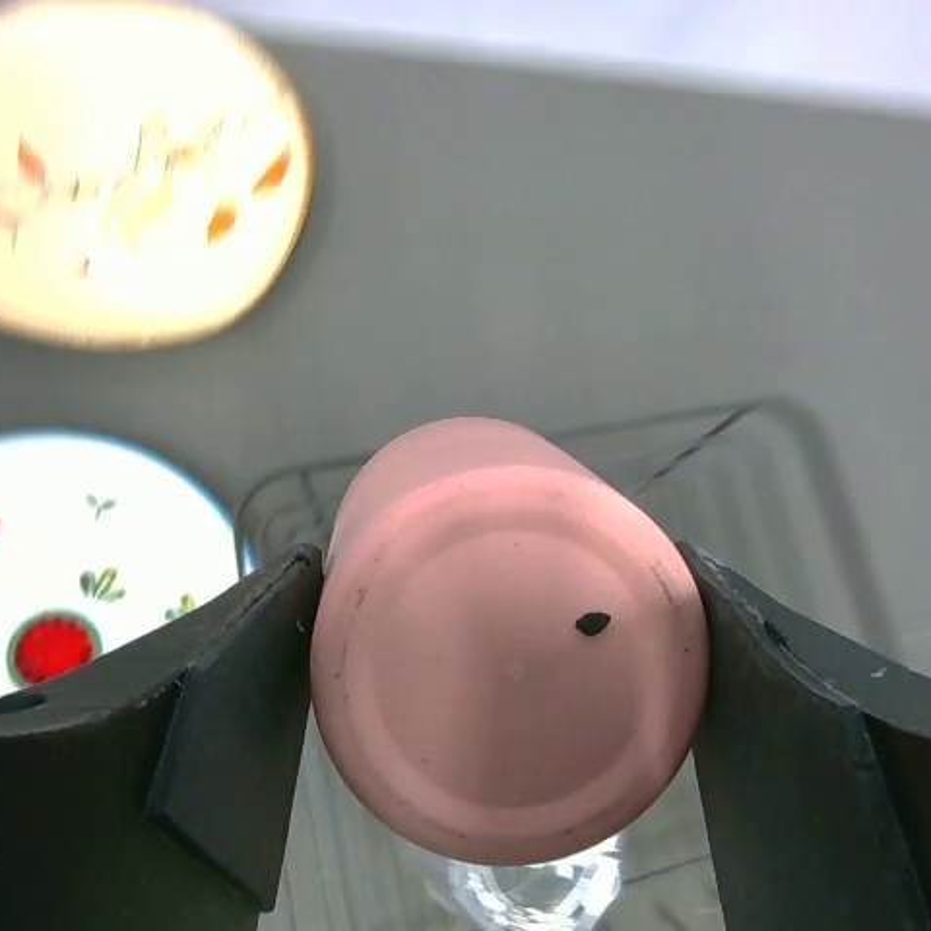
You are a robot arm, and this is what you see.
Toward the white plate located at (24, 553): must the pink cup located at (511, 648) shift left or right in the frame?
left

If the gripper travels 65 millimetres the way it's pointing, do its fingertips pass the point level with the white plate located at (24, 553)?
no

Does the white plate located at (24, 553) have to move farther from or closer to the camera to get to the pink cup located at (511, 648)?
closer

